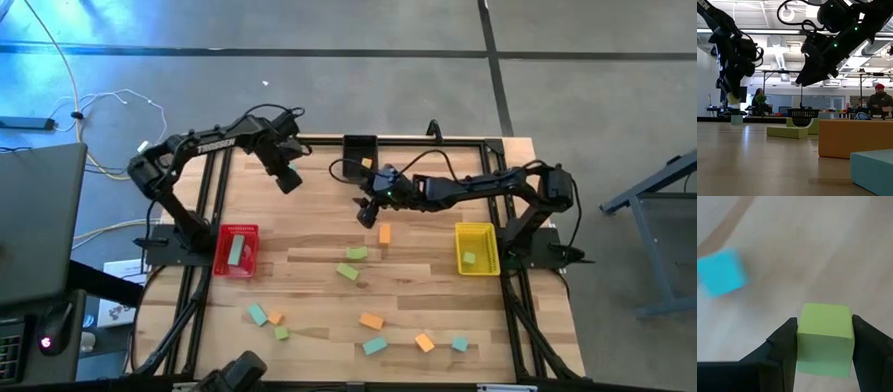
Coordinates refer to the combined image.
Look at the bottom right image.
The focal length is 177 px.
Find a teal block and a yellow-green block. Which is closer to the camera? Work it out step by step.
Teal block: pixel (719, 272), depth: about 13.1 cm
Yellow-green block: pixel (824, 339), depth: about 8.7 cm
Depths: 8.7 < 13.1
Answer: yellow-green block
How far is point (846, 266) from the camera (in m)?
0.18
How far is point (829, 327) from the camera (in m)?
0.09
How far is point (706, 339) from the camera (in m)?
0.17
